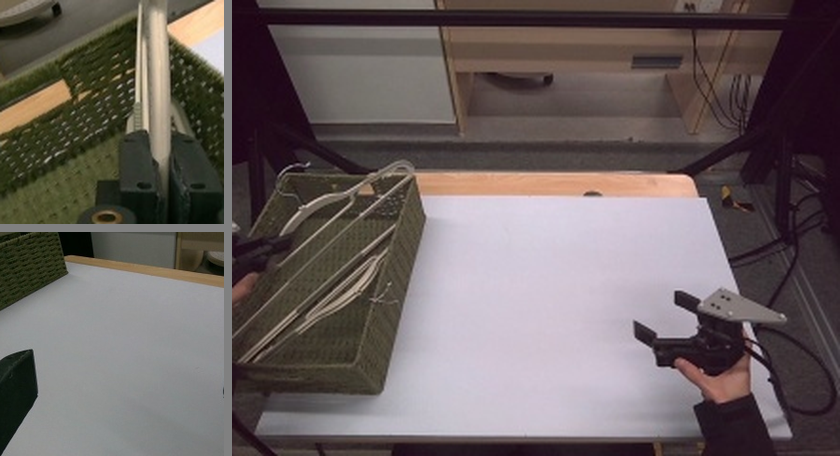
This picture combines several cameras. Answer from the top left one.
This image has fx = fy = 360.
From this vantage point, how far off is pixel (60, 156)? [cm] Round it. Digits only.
39
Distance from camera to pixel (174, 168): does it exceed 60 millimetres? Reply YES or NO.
YES
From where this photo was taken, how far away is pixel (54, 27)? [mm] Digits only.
1903
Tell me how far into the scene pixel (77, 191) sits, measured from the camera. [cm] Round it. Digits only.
36
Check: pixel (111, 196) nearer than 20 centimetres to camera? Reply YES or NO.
YES
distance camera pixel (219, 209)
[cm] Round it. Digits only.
8
